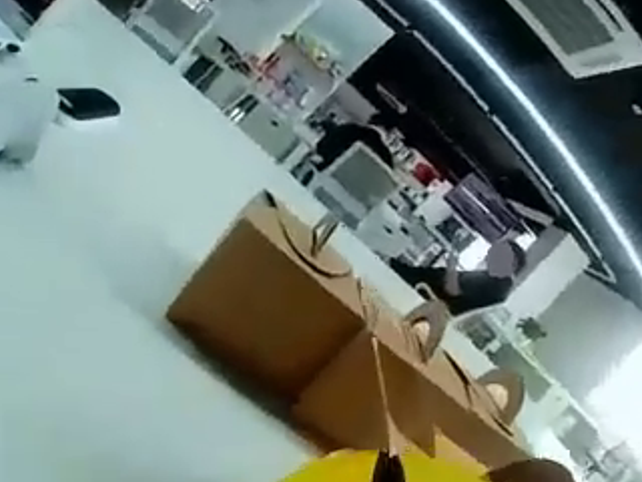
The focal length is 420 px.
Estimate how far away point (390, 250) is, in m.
3.313
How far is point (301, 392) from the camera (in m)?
0.259
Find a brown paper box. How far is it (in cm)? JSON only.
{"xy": [271, 304], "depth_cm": 24.2}
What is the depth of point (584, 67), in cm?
231.9
